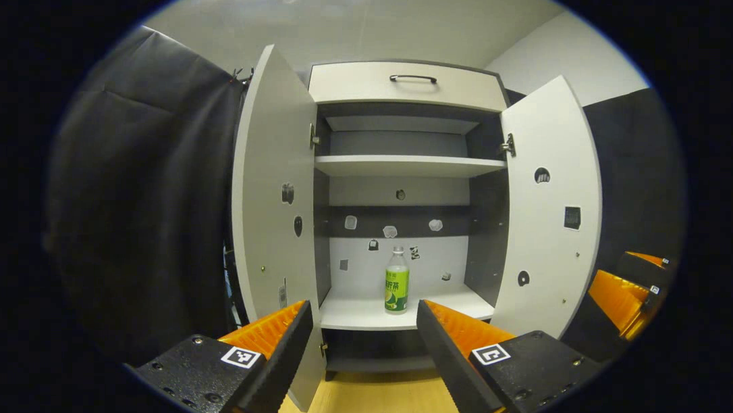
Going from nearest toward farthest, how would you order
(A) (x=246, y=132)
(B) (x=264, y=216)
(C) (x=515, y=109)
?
(A) (x=246, y=132)
(B) (x=264, y=216)
(C) (x=515, y=109)

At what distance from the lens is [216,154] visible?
2.212 feet

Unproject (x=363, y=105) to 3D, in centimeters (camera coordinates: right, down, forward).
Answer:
(-0.6, -28.3, 47.8)

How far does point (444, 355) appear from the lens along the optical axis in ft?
0.265

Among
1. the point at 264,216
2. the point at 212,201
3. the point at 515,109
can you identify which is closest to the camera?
the point at 264,216

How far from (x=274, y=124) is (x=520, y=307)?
620mm

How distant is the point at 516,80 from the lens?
1335mm

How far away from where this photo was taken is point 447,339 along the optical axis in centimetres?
8.8

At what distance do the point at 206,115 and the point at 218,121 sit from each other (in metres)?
0.073

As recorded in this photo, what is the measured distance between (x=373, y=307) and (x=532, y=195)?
0.544 metres

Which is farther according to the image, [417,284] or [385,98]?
[417,284]

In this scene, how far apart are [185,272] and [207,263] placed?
0.380 feet

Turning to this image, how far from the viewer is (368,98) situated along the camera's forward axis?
446mm

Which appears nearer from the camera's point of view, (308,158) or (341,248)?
(308,158)

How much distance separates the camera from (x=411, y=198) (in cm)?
73.5

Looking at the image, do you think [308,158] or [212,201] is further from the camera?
[212,201]

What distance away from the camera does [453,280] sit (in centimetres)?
73.3

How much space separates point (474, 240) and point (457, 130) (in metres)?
0.436

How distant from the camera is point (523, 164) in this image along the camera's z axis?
383 millimetres

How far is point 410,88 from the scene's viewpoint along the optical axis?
44.1 centimetres

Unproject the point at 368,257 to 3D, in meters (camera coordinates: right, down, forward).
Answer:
(0.009, 0.202, 0.738)

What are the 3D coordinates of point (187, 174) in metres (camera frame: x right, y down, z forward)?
(-0.604, -0.125, 0.536)

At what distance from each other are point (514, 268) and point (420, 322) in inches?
16.29
